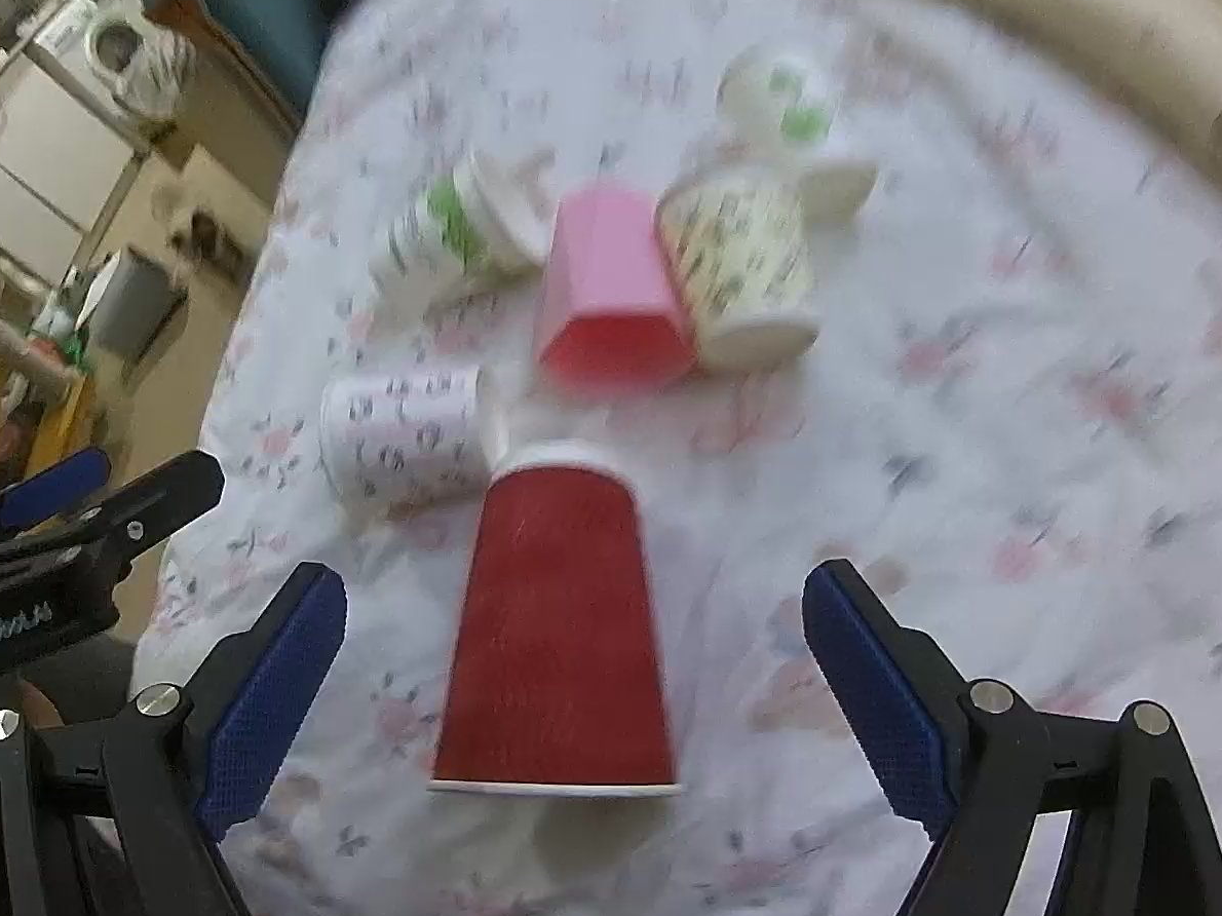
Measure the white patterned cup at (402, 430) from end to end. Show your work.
Real span: about 6.0 cm
Endpoints: (397, 372), (409, 507)
Span in pixels = sqrt((409 - 397)^2 + (507 - 372)^2) = 136 px
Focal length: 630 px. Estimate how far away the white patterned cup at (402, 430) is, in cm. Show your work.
Distance from the camera = focal length * real span / span in pixels = 630 * 6.0 / 136 = 27.8 cm
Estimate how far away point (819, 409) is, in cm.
26.1
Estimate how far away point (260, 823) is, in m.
0.238
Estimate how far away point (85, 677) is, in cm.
26.4
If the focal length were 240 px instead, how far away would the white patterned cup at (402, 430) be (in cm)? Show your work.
Distance from the camera = focal length * real span / span in pixels = 240 * 6.0 / 136 = 10.6 cm
